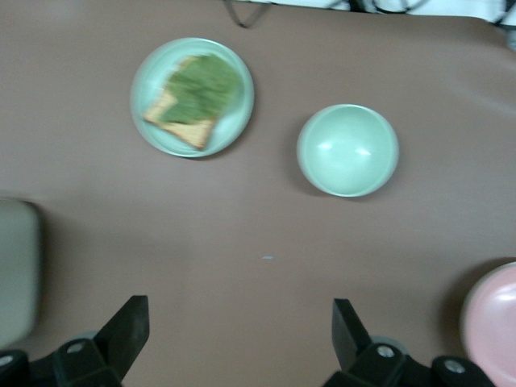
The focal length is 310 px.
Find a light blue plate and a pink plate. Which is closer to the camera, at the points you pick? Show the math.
Light blue plate: at (162, 62), depth ≈ 53.2 cm
Pink plate: at (489, 306), depth ≈ 44.6 cm
Comparison: 44.6 < 53.2
Answer: pink plate
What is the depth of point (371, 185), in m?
0.456
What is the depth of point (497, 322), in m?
0.447
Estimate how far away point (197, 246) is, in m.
0.526
